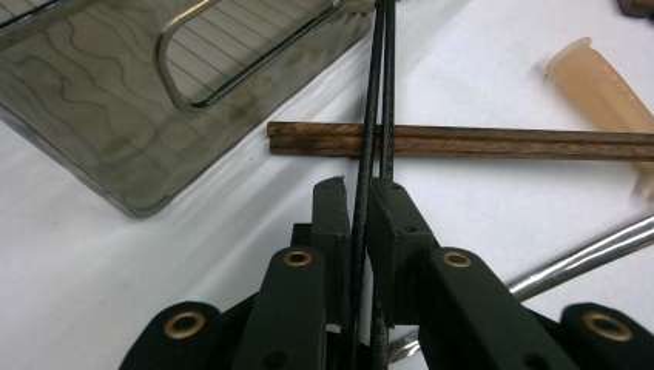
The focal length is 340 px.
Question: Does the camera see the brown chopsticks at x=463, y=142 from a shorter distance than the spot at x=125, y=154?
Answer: Nope

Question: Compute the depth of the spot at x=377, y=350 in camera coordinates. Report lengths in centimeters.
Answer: 8.3 centimeters.

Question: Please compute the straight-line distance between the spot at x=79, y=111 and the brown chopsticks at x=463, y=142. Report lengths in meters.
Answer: That's roughly 0.125 meters.

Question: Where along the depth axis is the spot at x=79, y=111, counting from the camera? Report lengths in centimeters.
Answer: It's about 7.8 centimeters away.

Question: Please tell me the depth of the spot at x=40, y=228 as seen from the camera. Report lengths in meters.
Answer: Close to 0.121 meters.

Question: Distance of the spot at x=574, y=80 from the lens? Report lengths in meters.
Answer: 0.155 meters, roughly.

